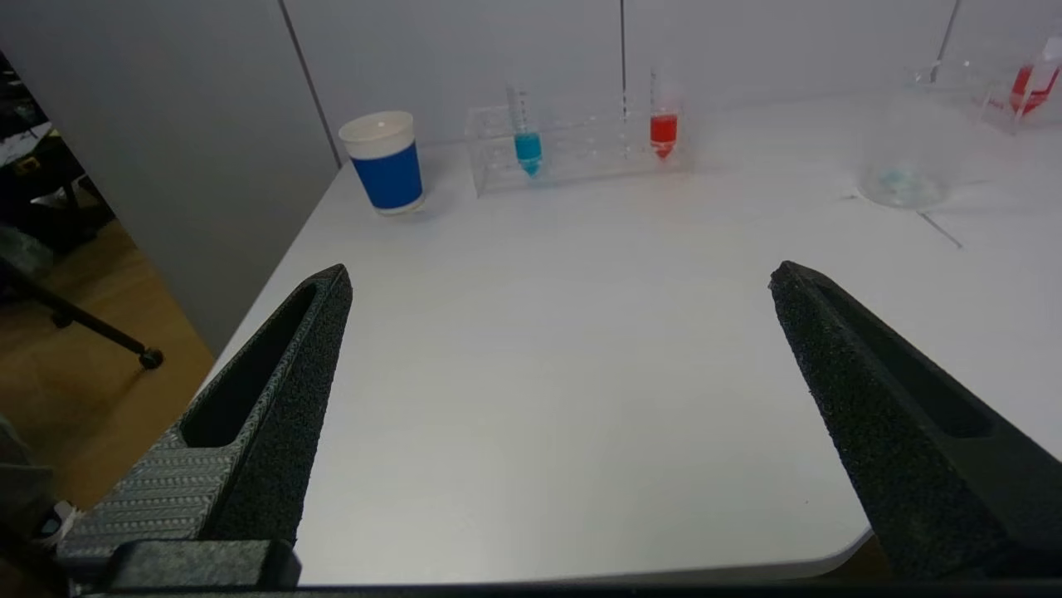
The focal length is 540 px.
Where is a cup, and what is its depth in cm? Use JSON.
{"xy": [377, 138], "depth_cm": 54.4}
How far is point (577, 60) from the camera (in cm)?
68.0
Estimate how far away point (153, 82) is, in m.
0.749
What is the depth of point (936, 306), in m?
0.372
